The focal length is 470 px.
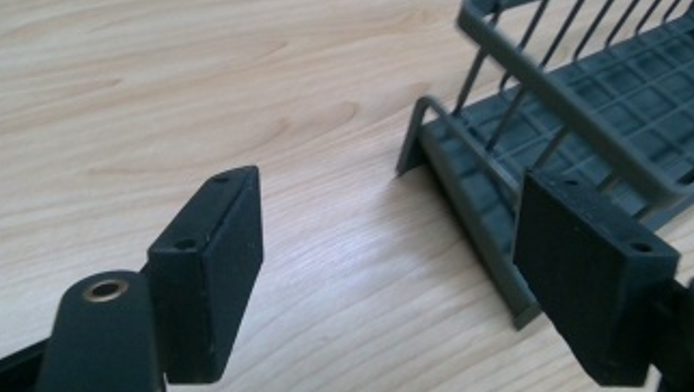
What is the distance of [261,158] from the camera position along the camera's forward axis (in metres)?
0.237

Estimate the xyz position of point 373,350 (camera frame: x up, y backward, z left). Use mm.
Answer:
(-62, -193, -11)

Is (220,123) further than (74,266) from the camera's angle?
Yes

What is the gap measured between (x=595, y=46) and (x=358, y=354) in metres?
0.278

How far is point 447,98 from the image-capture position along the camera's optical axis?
27.8cm

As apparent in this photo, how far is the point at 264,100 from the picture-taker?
0.258 metres

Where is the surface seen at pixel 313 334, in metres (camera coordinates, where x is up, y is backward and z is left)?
(-0.056, -0.193, 0.014)

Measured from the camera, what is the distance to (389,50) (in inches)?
11.62

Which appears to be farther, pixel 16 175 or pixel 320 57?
pixel 320 57

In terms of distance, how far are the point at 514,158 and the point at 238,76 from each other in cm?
15.8

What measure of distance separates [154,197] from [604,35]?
1.061 ft

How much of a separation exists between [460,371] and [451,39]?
8.39 inches

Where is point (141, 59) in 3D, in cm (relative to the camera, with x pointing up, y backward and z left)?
(7.9, -26.3, 11.8)

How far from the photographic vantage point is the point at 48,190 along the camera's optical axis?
21.1cm

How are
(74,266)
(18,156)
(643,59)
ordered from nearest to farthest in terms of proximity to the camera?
(74,266) → (18,156) → (643,59)

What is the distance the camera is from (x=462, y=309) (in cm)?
20.7

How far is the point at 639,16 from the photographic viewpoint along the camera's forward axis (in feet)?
1.165

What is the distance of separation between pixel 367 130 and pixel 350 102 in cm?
2.2

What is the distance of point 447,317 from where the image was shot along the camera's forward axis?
20.4 centimetres

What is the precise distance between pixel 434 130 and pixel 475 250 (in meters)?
0.062

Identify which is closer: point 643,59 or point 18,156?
point 18,156

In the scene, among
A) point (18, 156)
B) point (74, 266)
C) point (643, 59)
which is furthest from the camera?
point (643, 59)

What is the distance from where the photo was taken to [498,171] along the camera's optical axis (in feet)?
0.639
